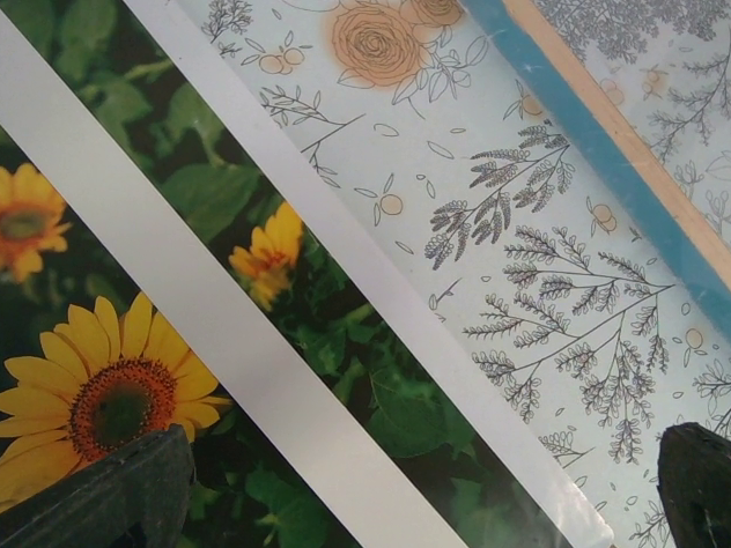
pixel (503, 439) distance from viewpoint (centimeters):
18
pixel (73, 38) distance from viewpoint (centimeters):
20
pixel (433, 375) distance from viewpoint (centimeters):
18
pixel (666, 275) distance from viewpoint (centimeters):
22
